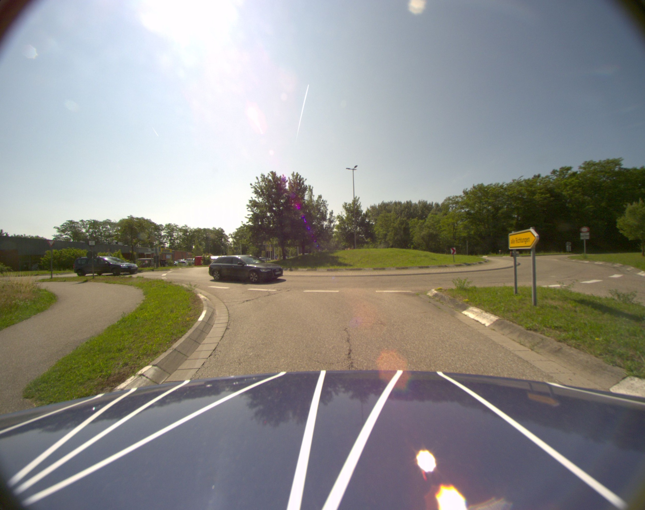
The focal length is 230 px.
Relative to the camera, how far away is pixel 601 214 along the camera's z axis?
4811 centimetres

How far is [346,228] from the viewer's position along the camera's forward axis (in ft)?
115

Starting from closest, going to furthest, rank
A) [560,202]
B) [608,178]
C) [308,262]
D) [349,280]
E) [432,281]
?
[432,281] < [349,280] < [308,262] < [560,202] < [608,178]

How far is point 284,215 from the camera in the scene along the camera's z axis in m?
24.1

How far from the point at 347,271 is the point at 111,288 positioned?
43.6 ft

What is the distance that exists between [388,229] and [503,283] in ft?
134

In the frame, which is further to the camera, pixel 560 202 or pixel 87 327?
pixel 560 202

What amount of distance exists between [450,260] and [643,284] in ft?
36.9

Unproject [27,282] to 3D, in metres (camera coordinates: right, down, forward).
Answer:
(-12.49, 1.04, 9.55)

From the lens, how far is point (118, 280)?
1552 centimetres

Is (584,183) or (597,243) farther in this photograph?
(597,243)

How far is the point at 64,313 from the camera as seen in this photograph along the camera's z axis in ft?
23.7

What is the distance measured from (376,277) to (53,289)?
60.6 feet

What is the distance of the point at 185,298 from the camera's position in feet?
25.9

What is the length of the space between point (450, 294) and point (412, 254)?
14227mm

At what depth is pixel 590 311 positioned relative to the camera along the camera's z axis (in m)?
4.83

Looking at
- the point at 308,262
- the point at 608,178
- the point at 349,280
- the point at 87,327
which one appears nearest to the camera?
the point at 87,327

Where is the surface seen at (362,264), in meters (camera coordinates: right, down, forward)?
(3.18, 0.59, 18.72)

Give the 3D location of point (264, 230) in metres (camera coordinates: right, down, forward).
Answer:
(-6.20, -2.83, 23.55)

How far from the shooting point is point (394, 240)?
161 feet

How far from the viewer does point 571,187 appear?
41693 mm

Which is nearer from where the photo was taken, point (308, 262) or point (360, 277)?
point (360, 277)

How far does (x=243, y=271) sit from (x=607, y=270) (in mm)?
22771
